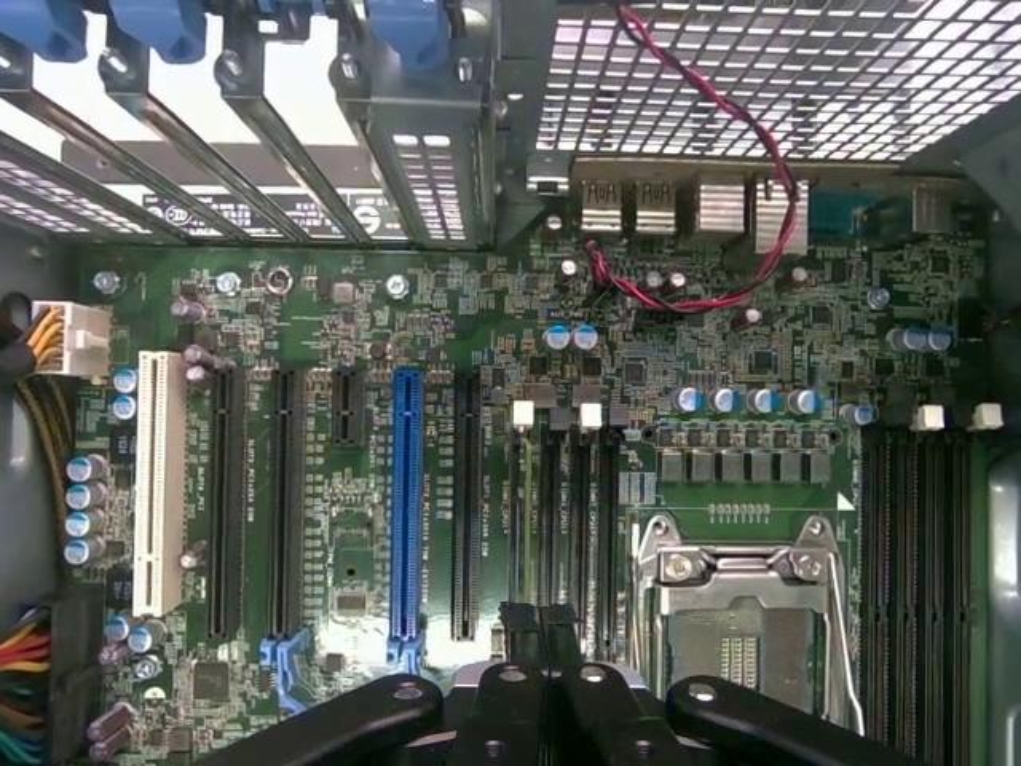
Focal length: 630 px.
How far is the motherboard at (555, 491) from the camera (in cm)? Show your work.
Actual span ~ 27.1 cm
Opposite edges: (103, 506), (866, 481)
Apparent span = sqrt((866 - 103)**2 + (506 - 481)**2) = 763 px
Depth = focal length * actual span / apparent span = 630 * 27.1 / 763 = 22.4 cm
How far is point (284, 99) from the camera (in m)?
0.117
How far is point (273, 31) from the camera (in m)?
0.113
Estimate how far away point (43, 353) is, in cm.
19.1
